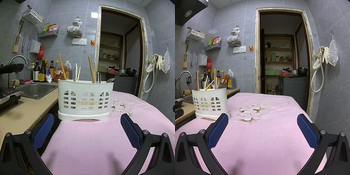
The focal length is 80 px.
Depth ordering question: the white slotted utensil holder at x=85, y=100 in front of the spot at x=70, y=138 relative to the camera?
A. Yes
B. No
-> B. No
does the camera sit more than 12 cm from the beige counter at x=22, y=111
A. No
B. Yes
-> B. Yes
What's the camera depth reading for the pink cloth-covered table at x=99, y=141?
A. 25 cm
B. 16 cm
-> B. 16 cm
